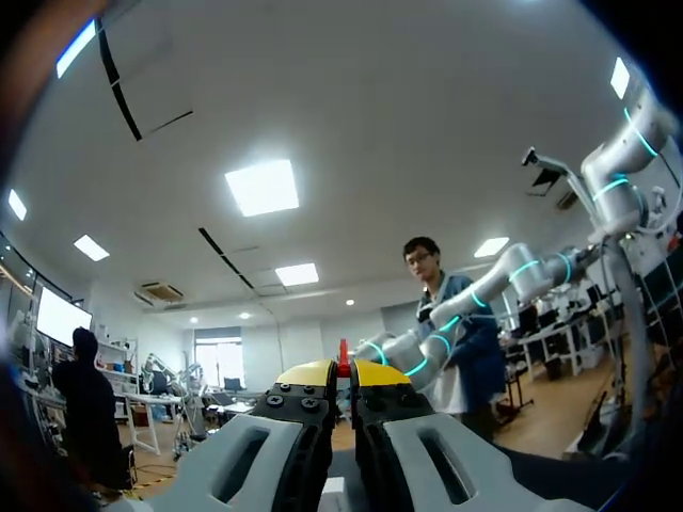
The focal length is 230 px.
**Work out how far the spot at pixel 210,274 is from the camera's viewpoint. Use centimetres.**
297.6 cm

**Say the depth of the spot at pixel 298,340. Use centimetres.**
512.4 cm

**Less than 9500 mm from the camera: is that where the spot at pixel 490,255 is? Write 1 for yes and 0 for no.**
1

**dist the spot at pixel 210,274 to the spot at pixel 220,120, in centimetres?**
244.1 cm

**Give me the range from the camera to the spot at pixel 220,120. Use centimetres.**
118.4 cm

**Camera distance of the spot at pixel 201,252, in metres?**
2.467 m

